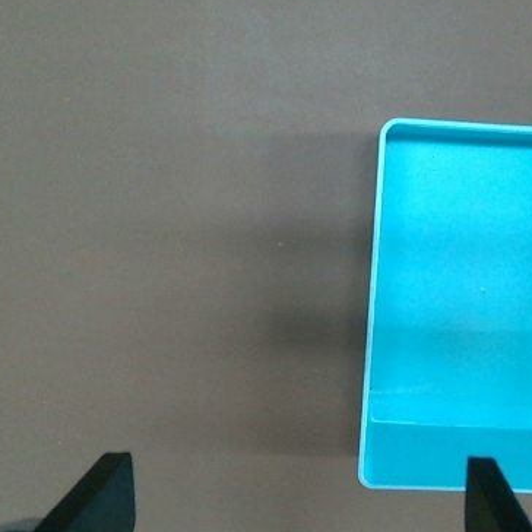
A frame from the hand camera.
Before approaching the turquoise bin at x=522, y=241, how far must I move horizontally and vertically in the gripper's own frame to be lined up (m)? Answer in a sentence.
To line the gripper up with the turquoise bin at x=522, y=241 in its own frame, it should move 0.191 m right and 0.037 m up.
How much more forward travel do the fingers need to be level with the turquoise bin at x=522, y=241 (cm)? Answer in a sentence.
Measured along the approach axis, the fingertips are short of the turquoise bin at x=522, y=241 by 39.5 cm.
